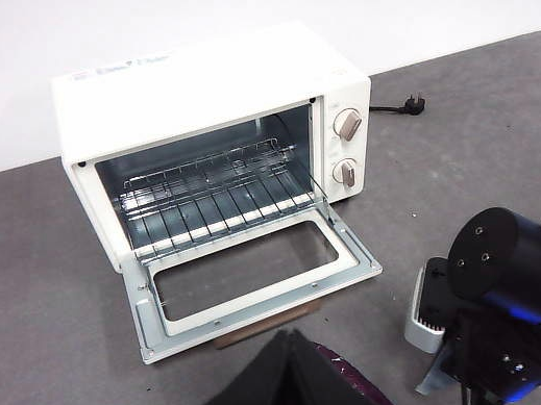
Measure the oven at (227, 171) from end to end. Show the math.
True span ≈ 35.3 cm
Edges: (93, 224), (366, 118)
Span in pixels = √((366 - 93)² + (224 - 118)²) = 293 px
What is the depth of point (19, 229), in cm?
72.2
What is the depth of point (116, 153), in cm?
49.9
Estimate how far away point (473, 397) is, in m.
0.38
